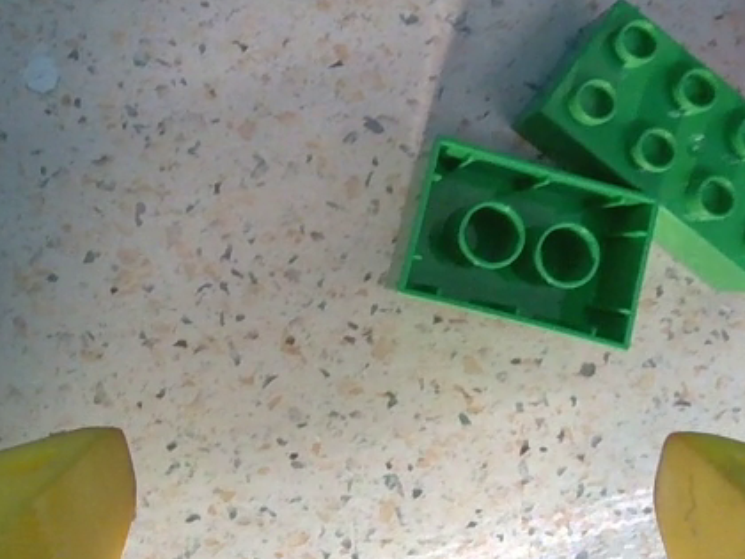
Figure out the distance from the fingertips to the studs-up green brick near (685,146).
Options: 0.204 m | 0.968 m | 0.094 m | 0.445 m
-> 0.094 m
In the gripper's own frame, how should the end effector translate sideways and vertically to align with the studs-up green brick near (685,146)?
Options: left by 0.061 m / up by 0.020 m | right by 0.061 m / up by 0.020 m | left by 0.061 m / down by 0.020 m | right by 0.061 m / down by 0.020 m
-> right by 0.061 m / up by 0.020 m
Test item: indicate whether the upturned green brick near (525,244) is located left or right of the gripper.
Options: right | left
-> right
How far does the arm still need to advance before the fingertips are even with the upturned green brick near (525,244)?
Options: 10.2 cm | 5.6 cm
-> 5.6 cm
